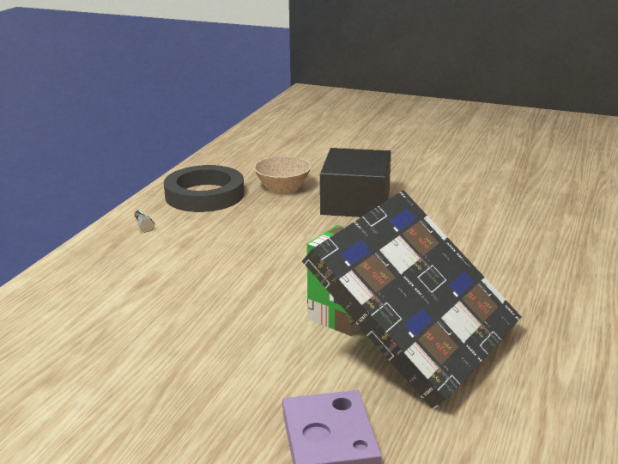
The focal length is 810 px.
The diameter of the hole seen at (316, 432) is 0.9 inches.
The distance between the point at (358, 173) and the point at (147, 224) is 11.0 inches.
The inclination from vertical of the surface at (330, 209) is 0°.
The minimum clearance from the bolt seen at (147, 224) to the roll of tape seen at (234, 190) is 2.0 inches.
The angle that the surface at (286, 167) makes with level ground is 60°.
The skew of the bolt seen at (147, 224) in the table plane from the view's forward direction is 27°.
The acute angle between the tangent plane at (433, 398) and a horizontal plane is 90°.
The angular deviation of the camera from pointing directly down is 64°.
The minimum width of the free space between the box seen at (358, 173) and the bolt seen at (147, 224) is 8.5 inches.
